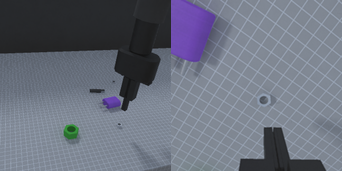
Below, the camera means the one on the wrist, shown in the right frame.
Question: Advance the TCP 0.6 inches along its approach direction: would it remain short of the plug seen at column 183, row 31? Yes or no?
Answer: yes

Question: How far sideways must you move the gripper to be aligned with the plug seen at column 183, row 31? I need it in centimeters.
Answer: left: 6.7 centimeters

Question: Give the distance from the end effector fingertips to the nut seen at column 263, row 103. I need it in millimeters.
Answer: about 55 millimeters

